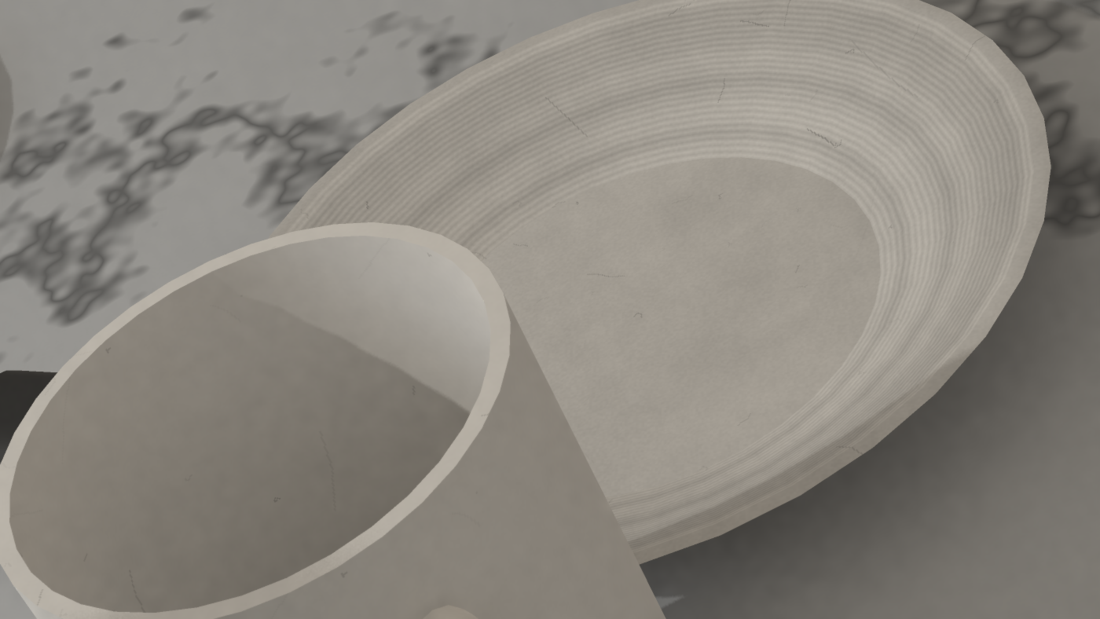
Q: How far into the scene is the plate at pixel (725,230), counting from the camera? Reply in plain English.
A: 0.559 m from the camera.
Q: Could you estimate how much farther point (253,234) is from the camera than point (1094,401)? Reply in plain English.
A: Looks like 0.138 m.
Q: From the camera, how far is point (836,463)? Reply in plain English.
A: I'd say 0.470 m.
Q: How far does the camera sit from point (747,125)? Reply in plain English.
A: It's 0.578 m away.
Q: In this image, is point (708,551) over 0.3 m away from the camera? Write 1 for yes and 0 for no.
A: 1
Q: What's the depth of point (238,340) in this frame? Reply in plain English.
A: Close to 0.432 m.
Q: How far away from the viewer does point (684,562) sit? Reply in plain English.
A: Roughly 0.498 m from the viewpoint.
